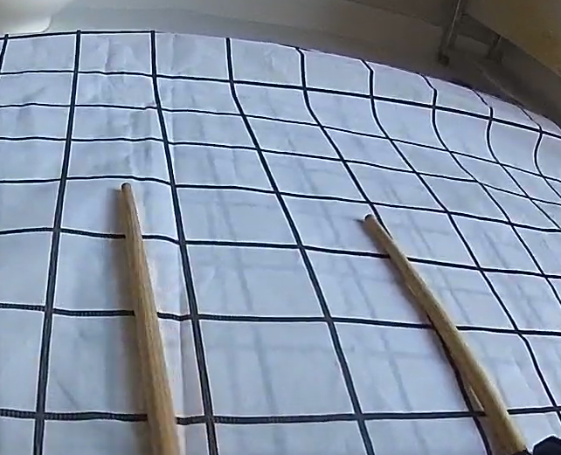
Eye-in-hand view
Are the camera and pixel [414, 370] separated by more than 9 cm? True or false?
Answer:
true
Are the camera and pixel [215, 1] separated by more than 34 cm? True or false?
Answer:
true
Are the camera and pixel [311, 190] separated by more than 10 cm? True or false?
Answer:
true
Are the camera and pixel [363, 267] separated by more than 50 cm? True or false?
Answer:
false
